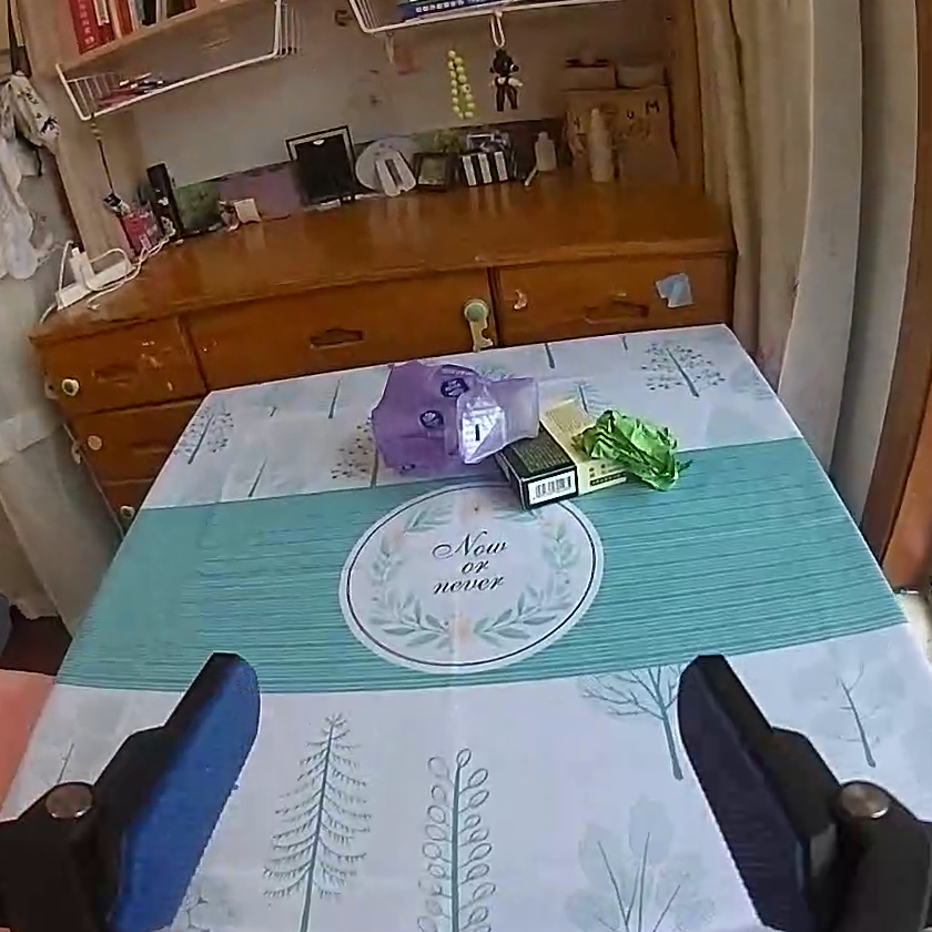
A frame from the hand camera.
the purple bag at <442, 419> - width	3.6 in
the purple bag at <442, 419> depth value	23.5 in
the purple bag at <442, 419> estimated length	6.0 in
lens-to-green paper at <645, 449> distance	21.7 in
